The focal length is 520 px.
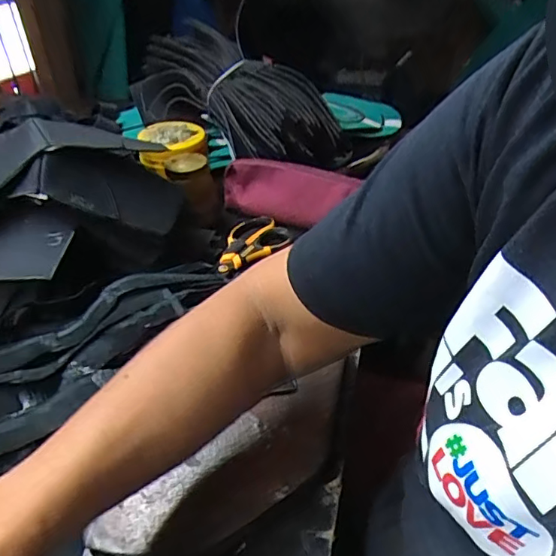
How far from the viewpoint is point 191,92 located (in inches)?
31.16

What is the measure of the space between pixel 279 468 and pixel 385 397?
10.47 inches

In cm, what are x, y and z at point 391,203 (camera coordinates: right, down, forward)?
(6.0, -3.9, 27.4)

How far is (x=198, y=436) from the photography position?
32.4cm

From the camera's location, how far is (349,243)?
0.294 m

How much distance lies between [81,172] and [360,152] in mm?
460

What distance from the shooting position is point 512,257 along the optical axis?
8.71 inches

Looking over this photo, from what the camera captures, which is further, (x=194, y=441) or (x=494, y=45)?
(x=494, y=45)

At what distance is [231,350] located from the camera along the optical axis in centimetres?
32.9

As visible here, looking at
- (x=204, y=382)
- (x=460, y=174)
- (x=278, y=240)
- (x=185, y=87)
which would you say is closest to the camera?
(x=460, y=174)

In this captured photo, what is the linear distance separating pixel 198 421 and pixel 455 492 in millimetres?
151

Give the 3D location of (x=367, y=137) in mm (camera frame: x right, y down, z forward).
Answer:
(144, -228, 846)

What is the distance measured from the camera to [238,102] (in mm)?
731

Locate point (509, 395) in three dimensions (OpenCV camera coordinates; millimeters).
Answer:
(100, 51, 225)

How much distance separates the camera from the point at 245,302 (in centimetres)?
34.2

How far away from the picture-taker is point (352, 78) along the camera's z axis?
1.936 metres

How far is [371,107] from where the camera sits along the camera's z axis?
91.2cm

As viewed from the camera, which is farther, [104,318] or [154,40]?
[154,40]

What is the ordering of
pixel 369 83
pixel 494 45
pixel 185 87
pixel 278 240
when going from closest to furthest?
pixel 278 240
pixel 185 87
pixel 494 45
pixel 369 83

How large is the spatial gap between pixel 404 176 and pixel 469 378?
10.5 centimetres

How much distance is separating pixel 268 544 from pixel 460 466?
177 mm

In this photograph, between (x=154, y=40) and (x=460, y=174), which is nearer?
(x=460, y=174)

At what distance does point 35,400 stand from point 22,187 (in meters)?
0.195
